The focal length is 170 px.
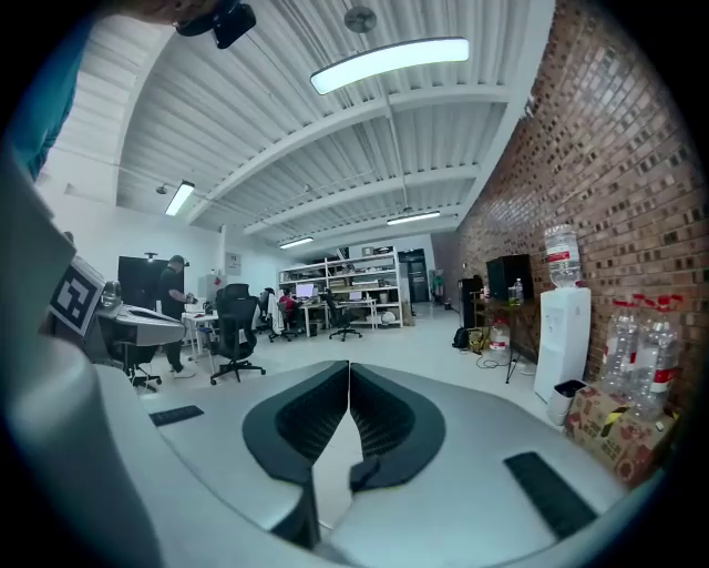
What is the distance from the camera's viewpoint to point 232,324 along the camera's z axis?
160.7 cm

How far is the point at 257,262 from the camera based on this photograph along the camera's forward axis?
4618 millimetres

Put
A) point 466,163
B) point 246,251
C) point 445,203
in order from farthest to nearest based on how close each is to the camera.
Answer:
point 246,251 > point 445,203 > point 466,163

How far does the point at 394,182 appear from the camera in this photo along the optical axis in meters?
2.704

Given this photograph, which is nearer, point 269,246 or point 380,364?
point 380,364

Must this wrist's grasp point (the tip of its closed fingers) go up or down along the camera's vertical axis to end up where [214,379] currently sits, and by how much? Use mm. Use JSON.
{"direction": "down", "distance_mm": 1179}

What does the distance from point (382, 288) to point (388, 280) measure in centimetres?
49.6

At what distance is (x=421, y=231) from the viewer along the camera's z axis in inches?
172.47

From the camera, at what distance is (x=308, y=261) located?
594.7cm

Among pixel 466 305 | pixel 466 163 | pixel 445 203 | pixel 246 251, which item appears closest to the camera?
pixel 466 163

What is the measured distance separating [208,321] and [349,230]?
401.5cm

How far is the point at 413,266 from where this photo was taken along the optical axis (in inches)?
254.17

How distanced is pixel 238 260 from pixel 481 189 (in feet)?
18.492

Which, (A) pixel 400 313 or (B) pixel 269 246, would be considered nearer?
(A) pixel 400 313

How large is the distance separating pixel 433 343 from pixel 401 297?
5.663ft

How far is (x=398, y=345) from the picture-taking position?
273.6 cm

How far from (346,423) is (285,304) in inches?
117.10

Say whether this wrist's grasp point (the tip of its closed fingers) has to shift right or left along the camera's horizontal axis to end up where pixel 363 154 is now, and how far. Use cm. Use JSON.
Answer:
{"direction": "right", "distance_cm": 21.4}

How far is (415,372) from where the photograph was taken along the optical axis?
5.649 ft

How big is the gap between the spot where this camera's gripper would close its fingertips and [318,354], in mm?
2841

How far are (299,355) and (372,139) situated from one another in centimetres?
340.5

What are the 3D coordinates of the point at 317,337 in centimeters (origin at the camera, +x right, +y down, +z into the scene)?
(-75.1, 144.0, 368.8)

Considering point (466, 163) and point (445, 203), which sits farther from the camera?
point (445, 203)

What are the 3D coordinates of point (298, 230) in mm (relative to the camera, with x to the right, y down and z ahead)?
(-1552, -1367, 4849)

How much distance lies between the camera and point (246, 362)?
1.929 metres

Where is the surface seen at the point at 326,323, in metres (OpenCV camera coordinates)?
(-0.680, 1.375, 4.663)

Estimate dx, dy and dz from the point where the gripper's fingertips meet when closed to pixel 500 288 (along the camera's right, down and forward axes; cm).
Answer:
(174.0, 10.4, 143.8)
